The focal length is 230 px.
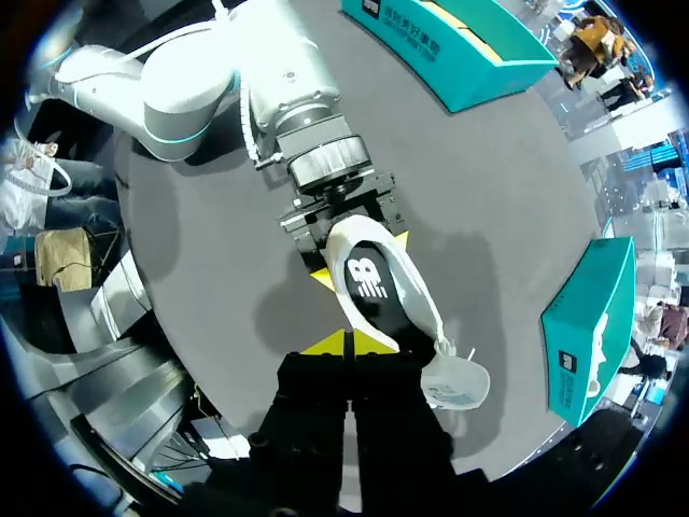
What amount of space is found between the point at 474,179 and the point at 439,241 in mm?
121

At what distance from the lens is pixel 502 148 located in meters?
0.315

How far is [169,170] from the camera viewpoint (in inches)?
11.17

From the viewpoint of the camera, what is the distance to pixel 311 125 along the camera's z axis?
18.7 centimetres

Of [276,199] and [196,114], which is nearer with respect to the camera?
[196,114]

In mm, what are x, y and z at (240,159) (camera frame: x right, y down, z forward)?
(-161, -131, 292)

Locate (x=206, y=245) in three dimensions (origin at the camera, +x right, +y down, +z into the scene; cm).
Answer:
(-21.0, -0.5, 28.8)

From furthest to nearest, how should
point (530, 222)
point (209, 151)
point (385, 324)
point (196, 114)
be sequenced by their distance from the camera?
point (530, 222)
point (209, 151)
point (385, 324)
point (196, 114)

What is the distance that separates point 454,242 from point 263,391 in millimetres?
371

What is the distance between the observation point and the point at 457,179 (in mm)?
309

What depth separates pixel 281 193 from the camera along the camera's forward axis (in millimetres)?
296

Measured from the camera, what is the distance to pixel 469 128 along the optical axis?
1.023ft

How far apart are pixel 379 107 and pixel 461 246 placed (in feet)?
0.806

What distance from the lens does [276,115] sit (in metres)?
0.186

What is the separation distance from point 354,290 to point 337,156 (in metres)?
0.150

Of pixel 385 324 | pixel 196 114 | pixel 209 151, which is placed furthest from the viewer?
pixel 209 151

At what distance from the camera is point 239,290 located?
290 millimetres

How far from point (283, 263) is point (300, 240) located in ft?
0.229

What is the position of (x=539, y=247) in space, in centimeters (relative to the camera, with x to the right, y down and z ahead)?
(35.3, -0.3, 31.6)

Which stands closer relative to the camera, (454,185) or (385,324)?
(385,324)

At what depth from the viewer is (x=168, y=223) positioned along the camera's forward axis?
0.284 meters

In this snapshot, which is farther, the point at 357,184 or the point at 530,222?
the point at 530,222

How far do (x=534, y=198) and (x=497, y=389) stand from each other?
37.1cm
